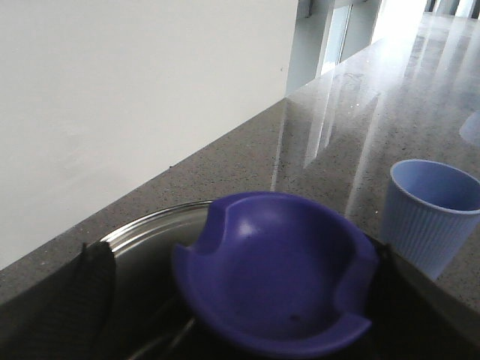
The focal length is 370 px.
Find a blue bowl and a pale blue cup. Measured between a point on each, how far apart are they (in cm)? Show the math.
Blue bowl: pixel (275, 274), depth: about 11.4 cm
Pale blue cup: pixel (430, 219), depth: about 30.8 cm
Offset across the image: about 14.7 cm
Depth offset = 30.8 - 11.4 = 19.4 cm
Straight-line distance = sqrt(offset across the image^2 + depth offset^2) = sqrt(14.7^2 + 19.4^2) = 24.3 cm
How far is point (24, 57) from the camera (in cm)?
29.8
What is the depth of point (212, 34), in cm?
49.2
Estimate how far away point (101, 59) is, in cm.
35.9
